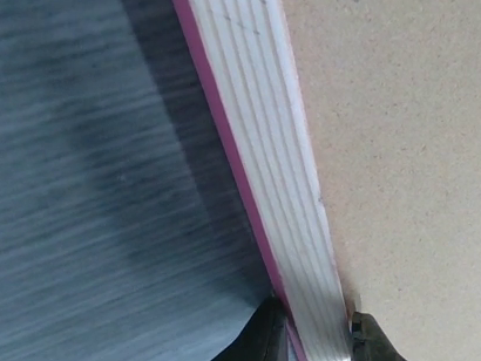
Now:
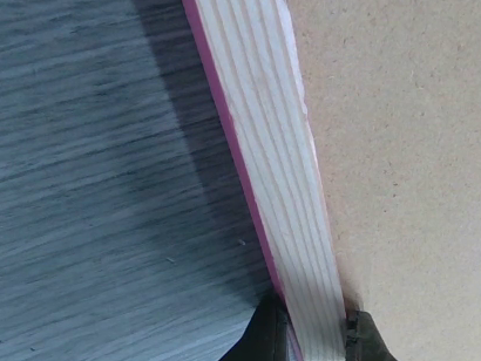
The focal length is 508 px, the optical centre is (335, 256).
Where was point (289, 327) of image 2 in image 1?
on the gripper
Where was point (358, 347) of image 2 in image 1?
on the gripper
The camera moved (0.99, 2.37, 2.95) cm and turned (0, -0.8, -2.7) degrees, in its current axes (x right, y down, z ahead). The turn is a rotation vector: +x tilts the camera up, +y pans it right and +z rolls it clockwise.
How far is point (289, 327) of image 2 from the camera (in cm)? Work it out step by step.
In image 1: it moves with the camera, so can't triangulate
Estimated depth ≈ 12.2 cm
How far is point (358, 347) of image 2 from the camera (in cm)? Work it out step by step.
In image 1: it moves with the camera, so can't triangulate
Estimated depth ≈ 10.8 cm
